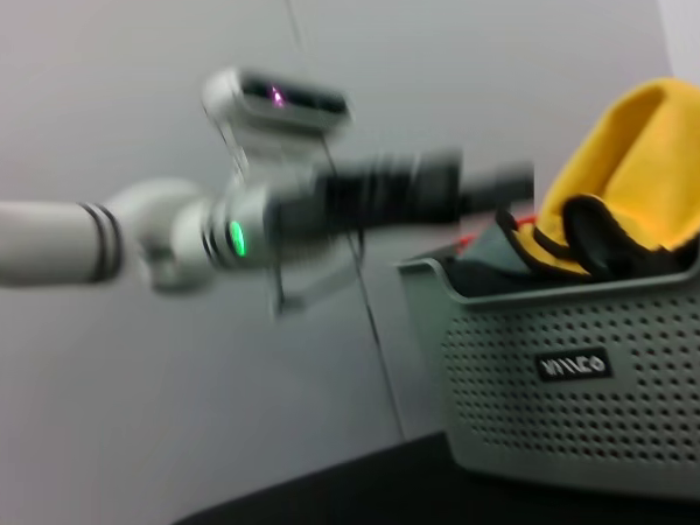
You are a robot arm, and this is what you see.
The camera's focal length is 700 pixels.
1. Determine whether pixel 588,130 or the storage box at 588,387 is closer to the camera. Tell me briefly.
Should be the storage box at 588,387.
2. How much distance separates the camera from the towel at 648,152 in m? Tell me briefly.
Approximately 0.555 m.
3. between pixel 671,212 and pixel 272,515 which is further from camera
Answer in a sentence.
Pixel 272,515 sits farther back.
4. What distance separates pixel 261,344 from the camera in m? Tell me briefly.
Looks like 0.712 m.
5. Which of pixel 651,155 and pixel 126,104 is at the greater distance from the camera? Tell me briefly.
Pixel 126,104.
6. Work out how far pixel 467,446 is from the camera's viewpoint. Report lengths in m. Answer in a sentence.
The depth is 0.590 m.
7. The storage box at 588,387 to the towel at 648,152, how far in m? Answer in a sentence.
I'd say 0.200 m.
